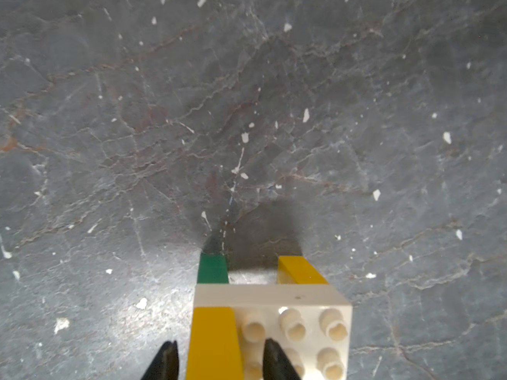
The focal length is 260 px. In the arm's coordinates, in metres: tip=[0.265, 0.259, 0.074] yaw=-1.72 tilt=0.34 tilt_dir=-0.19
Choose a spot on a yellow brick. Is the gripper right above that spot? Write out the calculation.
Yellow brick: pixel (213, 353)
Where the gripper would land: (225, 352)
Gap right in the image ~ -0.004 m
Gap up in the image ~ 0.008 m
Image right, in the arm's axes = (cos(yaw), sin(yaw)) = (cos(-1.72), sin(-1.72)) = (-0.149, -0.989)
Image up, in the arm's axes = (-sin(yaw), cos(yaw)) = (0.989, -0.149)
Move = gap right * image right + gap up * image up = -0.004 * (-0.149, -0.989) + 0.008 * (0.989, -0.149) = (0.009, 0.003) m
Goal = tip + move = (0.265, 0.259) + (0.009, 0.003) = (0.274, 0.262) m
Distance to move = sqrt(0.009**2 + 0.003**2) = 0.009 m
Lined up (within 0.02 m)? 0.009 < 0.02, so yes
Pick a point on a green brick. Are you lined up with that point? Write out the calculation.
Green brick: pixel (211, 269)
Where the gripper would land: (225, 352)
Gap right in the image ~ -0.008 m
Gap up in the image ~ 0.011 m
Image right, in the arm's axes = (cos(yaw), sin(yaw)) = (cos(-1.72), sin(-1.72)) = (-0.149, -0.989)
Image up, in the arm's axes = (-sin(yaw), cos(yaw)) = (0.989, -0.149)
Move = gap right * image right + gap up * image up = -0.008 * (-0.149, -0.989) + 0.011 * (0.989, -0.149) = (0.012, 0.006) m
Goal = tip + move = (0.265, 0.259) + (0.012, 0.006) = (0.277, 0.265) m
Distance to move = sqrt(0.012**2 + 0.006**2) = 0.013 m
Lined up (within 0.02 m)? 0.013 < 0.02, so yes
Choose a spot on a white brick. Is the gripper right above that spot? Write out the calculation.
White brick: pixel (300, 333)
Where the gripper would land: (225, 352)
Gap right in the image ~ 0.030 m
Gap up in the image ~ 0.001 m
Image right, in the arm's axes = (cos(yaw), sin(yaw)) = (cos(-1.72), sin(-1.72)) = (-0.149, -0.989)
Image up, in the arm's axes = (-sin(yaw), cos(yaw)) = (0.989, -0.149)
Move = gap right * image right + gap up * image up = 0.030 * (-0.149, -0.989) + 0.001 * (0.989, -0.149) = (-0.003, -0.030) m
Goal = tip + move = (0.265, 0.259) + (-0.003, -0.030) = (0.262, 0.229) m
Distance to move = sqrt((-0.003)**2 + (-0.030)**2) = 0.030 m
Lined up (within 0.02 m)? 0.030 >= 0.02, so no
